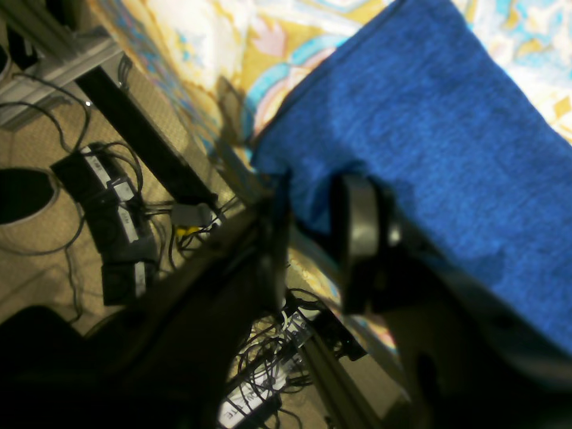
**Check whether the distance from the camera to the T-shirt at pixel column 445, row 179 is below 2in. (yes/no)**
no

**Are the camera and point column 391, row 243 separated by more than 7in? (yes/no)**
no

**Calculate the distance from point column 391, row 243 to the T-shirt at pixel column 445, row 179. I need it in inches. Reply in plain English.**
The distance from point column 391, row 243 to the T-shirt at pixel column 445, row 179 is 2.0in.

